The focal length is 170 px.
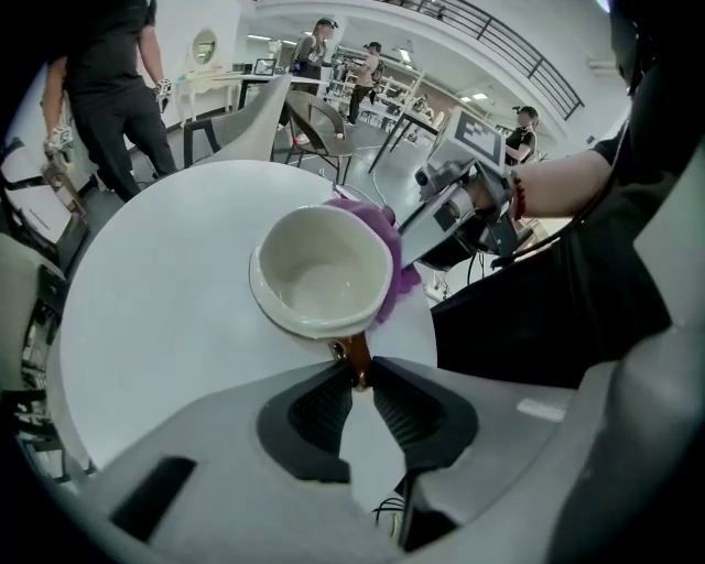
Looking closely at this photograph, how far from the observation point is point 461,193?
13.8 cm

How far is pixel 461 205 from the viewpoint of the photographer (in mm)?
139

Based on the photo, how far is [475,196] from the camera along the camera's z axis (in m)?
0.14
